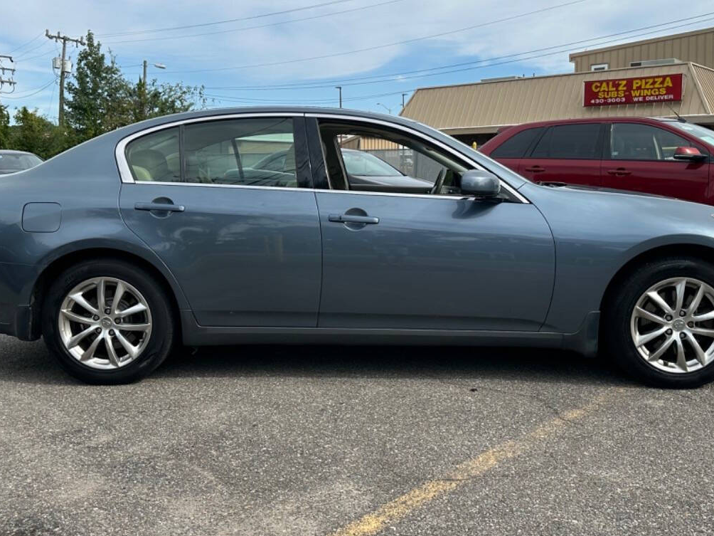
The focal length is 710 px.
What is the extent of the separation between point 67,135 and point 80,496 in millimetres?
37164

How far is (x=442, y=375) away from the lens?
4214mm

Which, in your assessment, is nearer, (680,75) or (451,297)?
(451,297)

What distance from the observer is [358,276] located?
3.90 metres

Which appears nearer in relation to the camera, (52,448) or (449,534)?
(449,534)

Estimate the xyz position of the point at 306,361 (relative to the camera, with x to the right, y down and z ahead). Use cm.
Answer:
(-31, 59, 451)

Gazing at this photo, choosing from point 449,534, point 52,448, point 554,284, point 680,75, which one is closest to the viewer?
point 449,534

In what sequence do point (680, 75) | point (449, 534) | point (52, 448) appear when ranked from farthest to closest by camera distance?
1. point (680, 75)
2. point (52, 448)
3. point (449, 534)

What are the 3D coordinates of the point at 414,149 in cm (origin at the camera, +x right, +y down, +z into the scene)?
(35, -70, 422)

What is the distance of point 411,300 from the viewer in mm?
3919

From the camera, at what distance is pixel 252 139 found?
4.14m

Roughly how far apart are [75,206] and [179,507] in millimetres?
1980

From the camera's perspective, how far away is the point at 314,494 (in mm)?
2797

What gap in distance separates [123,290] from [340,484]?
1807 millimetres

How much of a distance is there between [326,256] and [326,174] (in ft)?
1.64

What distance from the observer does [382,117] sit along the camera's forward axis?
4.17 metres

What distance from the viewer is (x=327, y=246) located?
3888 millimetres

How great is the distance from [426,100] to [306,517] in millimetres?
29818

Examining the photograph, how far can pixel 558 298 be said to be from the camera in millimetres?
3909

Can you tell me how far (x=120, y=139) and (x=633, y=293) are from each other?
10.00ft

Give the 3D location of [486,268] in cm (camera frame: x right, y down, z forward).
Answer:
(70, 0, 388)

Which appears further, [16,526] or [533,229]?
[533,229]

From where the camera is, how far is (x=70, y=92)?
43.6m
